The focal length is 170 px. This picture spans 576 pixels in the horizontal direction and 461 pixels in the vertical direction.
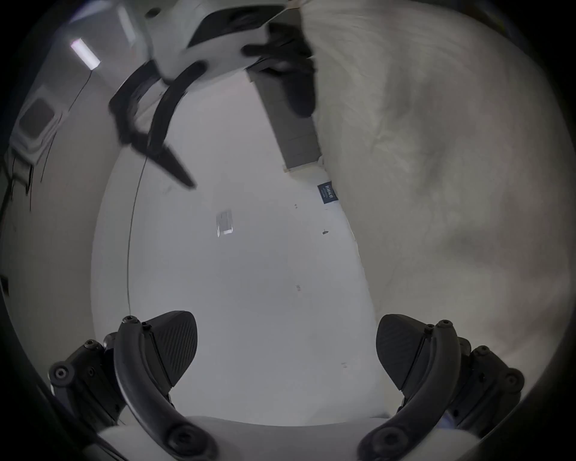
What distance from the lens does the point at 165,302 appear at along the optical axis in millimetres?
1330

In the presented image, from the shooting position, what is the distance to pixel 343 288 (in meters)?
1.063

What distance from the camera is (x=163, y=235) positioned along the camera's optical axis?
1.589m

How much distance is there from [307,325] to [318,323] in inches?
3.03

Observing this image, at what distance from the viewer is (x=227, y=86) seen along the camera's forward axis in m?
2.069

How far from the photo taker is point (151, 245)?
5.243ft

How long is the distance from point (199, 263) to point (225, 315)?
519mm

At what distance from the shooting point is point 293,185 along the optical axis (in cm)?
140.2

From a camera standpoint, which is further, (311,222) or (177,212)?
(177,212)

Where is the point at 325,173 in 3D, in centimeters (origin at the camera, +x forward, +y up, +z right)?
(136.1, 49.1, 31.1)

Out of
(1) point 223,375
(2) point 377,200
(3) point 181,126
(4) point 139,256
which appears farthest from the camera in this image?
(3) point 181,126

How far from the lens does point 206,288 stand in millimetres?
1282

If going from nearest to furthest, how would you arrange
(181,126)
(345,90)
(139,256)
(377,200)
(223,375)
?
(345,90) < (377,200) < (223,375) < (139,256) < (181,126)

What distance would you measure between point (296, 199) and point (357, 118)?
3.018 ft

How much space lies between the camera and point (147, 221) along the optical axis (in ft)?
5.721

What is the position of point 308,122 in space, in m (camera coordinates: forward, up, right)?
(0.862, 0.638, 0.116)

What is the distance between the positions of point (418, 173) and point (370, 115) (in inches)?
8.78

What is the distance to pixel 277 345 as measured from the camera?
1.035 metres

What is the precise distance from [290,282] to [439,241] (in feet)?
3.244

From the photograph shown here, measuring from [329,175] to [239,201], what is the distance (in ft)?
2.661

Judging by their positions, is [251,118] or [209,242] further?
[251,118]

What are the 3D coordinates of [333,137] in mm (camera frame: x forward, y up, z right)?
(752, 471, 225)

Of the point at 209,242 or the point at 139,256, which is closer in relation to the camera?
the point at 209,242
